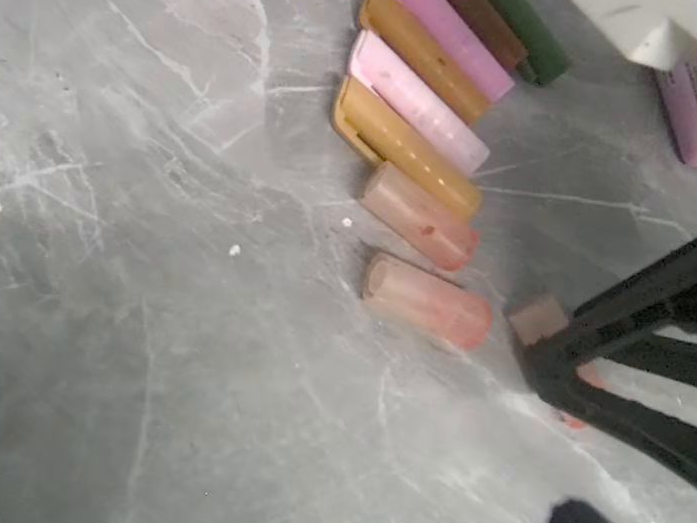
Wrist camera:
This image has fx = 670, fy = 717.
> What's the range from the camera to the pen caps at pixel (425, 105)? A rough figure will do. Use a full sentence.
Along the camera's viewing axis, the pen caps at pixel (425, 105) is 23 cm out.
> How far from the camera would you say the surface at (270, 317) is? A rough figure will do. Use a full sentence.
The surface at (270, 317) appears at a camera distance of 20 cm.
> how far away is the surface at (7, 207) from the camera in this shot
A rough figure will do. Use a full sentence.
In this image, the depth of the surface at (7, 207) is roughly 17 cm.
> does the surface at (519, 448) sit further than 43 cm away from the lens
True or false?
False.
